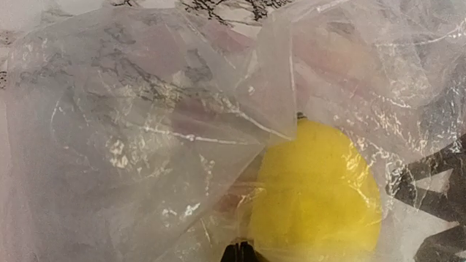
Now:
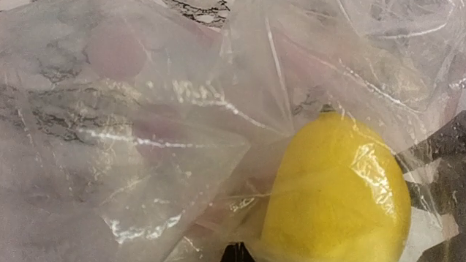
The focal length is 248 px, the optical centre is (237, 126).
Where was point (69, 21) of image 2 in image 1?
[206, 35]
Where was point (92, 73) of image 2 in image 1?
[223, 80]
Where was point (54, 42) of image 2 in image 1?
[194, 49]
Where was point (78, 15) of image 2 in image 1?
[212, 31]
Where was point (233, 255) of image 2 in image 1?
on the gripper
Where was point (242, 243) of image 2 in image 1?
on the gripper
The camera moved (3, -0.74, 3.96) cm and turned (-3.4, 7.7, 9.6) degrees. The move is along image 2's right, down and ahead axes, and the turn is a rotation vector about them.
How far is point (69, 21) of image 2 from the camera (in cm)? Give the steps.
Same point in image 1: (206, 35)
Lens distortion: too large to triangulate
Estimated depth ≈ 8.4 cm
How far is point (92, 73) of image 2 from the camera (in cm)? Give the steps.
Same point in image 1: (223, 80)
Lens distortion: too large to triangulate
Estimated depth ≈ 8.8 cm
